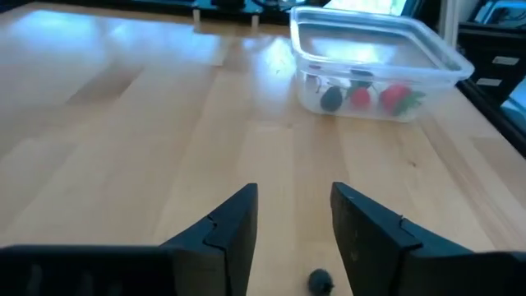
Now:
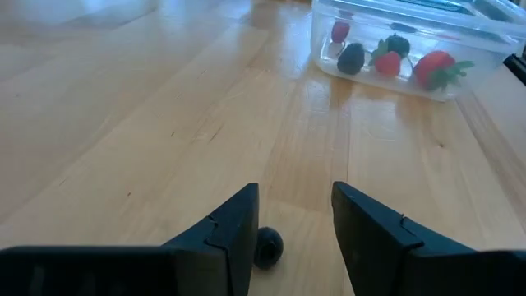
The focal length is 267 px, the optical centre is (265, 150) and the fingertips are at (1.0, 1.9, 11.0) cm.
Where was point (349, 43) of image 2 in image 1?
[328, 87]
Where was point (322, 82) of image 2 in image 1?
[310, 120]
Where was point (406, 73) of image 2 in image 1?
[376, 104]
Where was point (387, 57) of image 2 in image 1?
[360, 95]
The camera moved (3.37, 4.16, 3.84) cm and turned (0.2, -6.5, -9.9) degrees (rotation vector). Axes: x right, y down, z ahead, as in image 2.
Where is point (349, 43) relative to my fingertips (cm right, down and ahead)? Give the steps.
Match in image 1: (328, 87)
Lens distortion: small
With the camera's turn undone = (328, 87) rotated by (-0.2, 6.5, 9.9) degrees = (371, 101)
Parallax in y = 101 − 43 = 58 px
Pixels from centre = 101 − 150 = -49 px
Depth = (focal length × move down − pixels from centre × move ahead) ÷ parallax = (267 × 4.16 − (-49) × 3.84) ÷ 58 = (1110.72 − (-188.16)) ÷ 58 = 1298.88 ÷ 58 = 22.4 cm
Right of the camera = (x − centre x) × depth ÷ focal length = (349 − 265) × 22.4 ÷ 267 = 7.0 cm
Down from the camera = (y − centre y) × depth ÷ focal length = (43 − 150) × 22.4 ÷ 267 = -9.0 cm
From the fingertips = (right, down, depth) − fingertips = (7.0, -9.0, 22.4) − (1.0, 1.9, 11.0) = (6.0, -10.9, 11.4) cm
Would the fingertips close on that exact spot? no
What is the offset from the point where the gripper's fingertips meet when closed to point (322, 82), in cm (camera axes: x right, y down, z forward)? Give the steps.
Match in image 1: (310, 120)
Lens distortion: small
With the camera's turn undone = (310, 120) rotated by (-0.2, 6.5, 9.9) degrees = (346, 131)
Parallax in y = 131 − 82 = 49 px
Pixels from centre = 131 − 150 = -19 px
Depth = (focal length × move down − pixels from centre × move ahead) ÷ parallax = (267 × 4.16 − (-19) × 3.84) ÷ 49 = (1110.72 − (-72.96)) ÷ 49 = 1183.68 ÷ 49 = 24.2 cm
Right of the camera = (x − centre x) × depth ÷ focal length = (322 − 265) × 24.2 ÷ 267 = 5.2 cm
Down from the camera = (y − centre y) × depth ÷ focal length = (82 − 150) × 24.2 ÷ 267 = -6.2 cm
From the fingertips = (right, down, depth) − fingertips = (5.2, -6.2, 24.2) − (1.0, 1.9, 11.0) = (4.2, -8.1, 13.2) cm
Would the fingertips close on that exact spot? no
